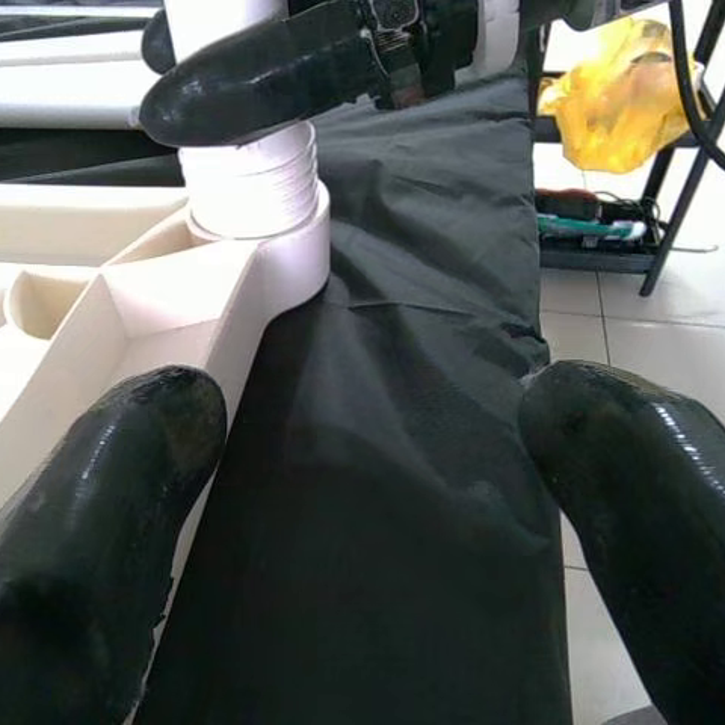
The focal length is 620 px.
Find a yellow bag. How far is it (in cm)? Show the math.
Position in the image: (617, 109)
Opposite edges: (593, 59), (657, 148)
Span in pixels = √((657 − 593)² + (148 − 59)²) = 110 px
True span ≈ 15.9 cm
Distance = focal length × true span ÷ span in pixels = 620 × 15.9 ÷ 110 = 89.6 cm
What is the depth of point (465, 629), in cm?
15.4
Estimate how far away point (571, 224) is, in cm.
101.9
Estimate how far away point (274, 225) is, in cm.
20.6
